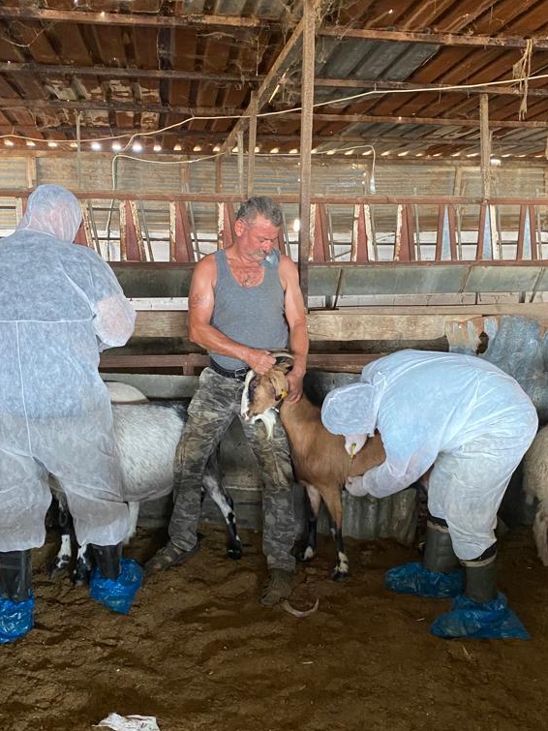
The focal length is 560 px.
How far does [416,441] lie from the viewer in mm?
3139

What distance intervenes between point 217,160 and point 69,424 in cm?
978

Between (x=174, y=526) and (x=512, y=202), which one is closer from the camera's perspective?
(x=174, y=526)

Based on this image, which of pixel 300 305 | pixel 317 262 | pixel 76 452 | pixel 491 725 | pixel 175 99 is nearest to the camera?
pixel 491 725

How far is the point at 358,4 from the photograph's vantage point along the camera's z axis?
17.8 feet

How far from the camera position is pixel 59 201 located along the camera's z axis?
3.07 m

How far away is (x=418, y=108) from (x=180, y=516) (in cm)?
859

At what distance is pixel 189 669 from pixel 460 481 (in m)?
1.80

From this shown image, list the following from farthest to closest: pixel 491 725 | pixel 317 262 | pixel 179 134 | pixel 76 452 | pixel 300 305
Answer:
pixel 179 134
pixel 317 262
pixel 300 305
pixel 76 452
pixel 491 725

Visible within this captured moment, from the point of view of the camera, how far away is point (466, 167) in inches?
560

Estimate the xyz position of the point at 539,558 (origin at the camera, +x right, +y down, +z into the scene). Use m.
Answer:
(1.99, 1.44, 4.13)

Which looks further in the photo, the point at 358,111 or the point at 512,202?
the point at 358,111

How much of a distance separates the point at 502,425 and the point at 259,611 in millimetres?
1857

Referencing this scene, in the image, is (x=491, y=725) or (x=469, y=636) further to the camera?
(x=469, y=636)

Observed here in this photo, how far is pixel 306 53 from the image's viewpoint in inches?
188

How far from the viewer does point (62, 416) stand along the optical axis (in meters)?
3.05

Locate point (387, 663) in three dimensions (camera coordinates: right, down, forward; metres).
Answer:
(0.62, 1.61, 3.01)

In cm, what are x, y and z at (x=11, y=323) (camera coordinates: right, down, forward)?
(-137, -22, 295)

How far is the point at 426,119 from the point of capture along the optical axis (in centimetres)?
988

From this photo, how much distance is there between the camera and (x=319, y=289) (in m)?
7.63

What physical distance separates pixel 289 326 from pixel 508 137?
34.5ft

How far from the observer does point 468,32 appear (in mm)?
6247

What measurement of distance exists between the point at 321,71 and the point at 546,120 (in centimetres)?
520
